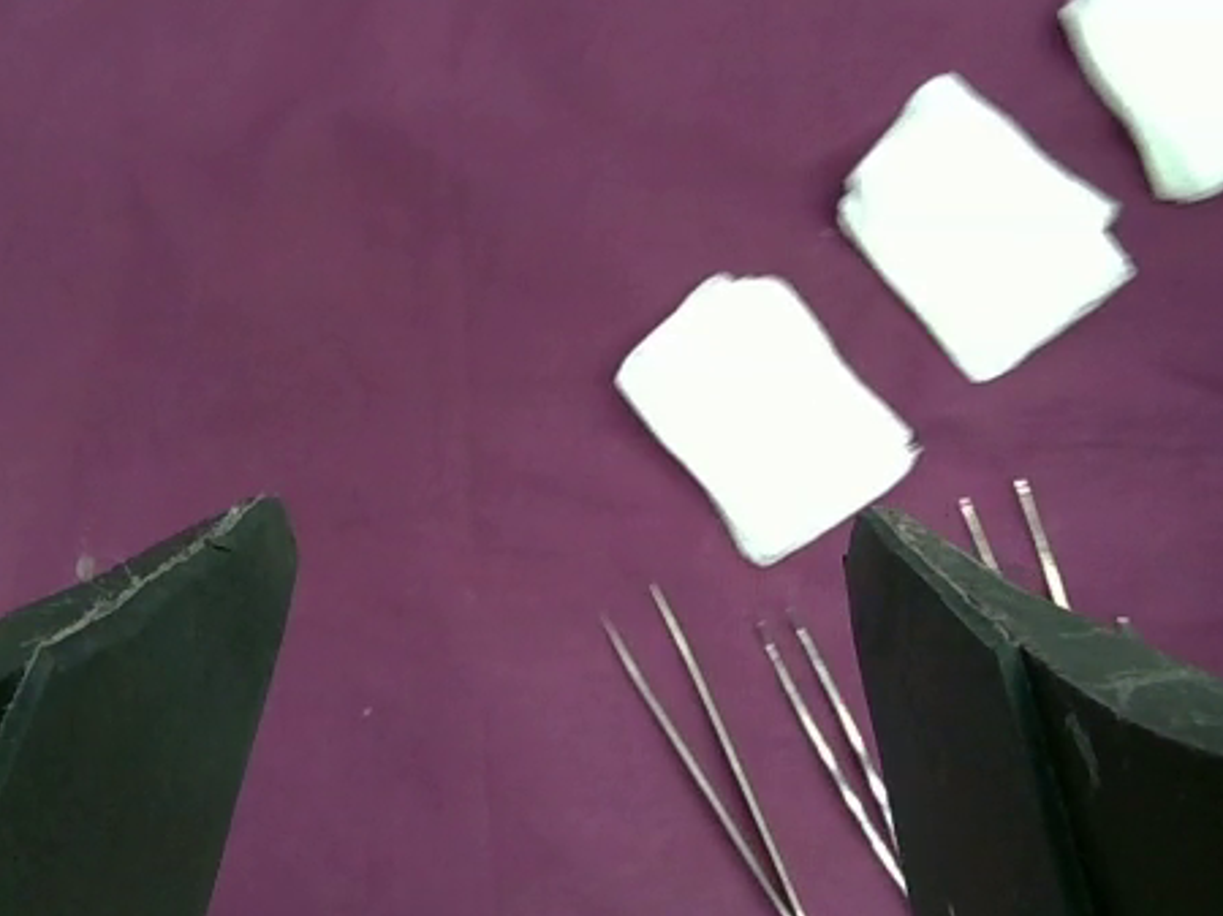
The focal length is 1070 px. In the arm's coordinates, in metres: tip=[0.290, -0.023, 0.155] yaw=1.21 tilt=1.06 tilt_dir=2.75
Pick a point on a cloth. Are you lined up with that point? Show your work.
Cloth: at (993, 243)
Spot straight below the gripper: (560, 560)
Gap right in the image ≈ 0.118 m
Gap up in the image ≈ 0.086 m
Image right, in the arm's axes = (cos(yaw), sin(yaw)) = (cos(1.21), sin(1.21)) = (0.353, 0.936)
Image up, in the arm's axes = (-sin(yaw), cos(yaw)) = (-0.936, 0.353)
Move = gap right × image right + gap up × image up = 0.118 × (0.353, 0.936) + 0.086 × (-0.936, 0.353) = (-0.039, 0.141) m
Goal = tip + move = (0.290, -0.023) + (-0.039, 0.141) = (0.251, 0.118) m
Distance to move = √((-0.039)² + 0.141²) = 0.146 m
Lined up (within 0.02 m)? 0.146 ≥ 0.02, so no
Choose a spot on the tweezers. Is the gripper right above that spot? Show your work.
Tweezers: at (775, 882)
Spot straight below the gripper: (560, 560)
Gap right in the image ≈ 0.057 m
Gap up in the image ≈ -0.084 m
Image right, in the arm's axes = (cos(yaw), sin(yaw)) = (cos(1.21), sin(1.21)) = (0.353, 0.936)
Image up, in the arm's axes = (-sin(yaw), cos(yaw)) = (-0.936, 0.353)
Move = gap right × image right + gap up × image up = 0.057 × (0.353, 0.936) + (-0.084) × (-0.936, 0.353) = (0.099, 0.024) m
Goal = tip + move = (0.290, -0.023) + (0.099, 0.024) = (0.389, 0.001) m
Distance to move = √(0.099² + 0.024²) = 0.102 m
Lined up (within 0.02 m)? 0.102 ≥ 0.02, so no
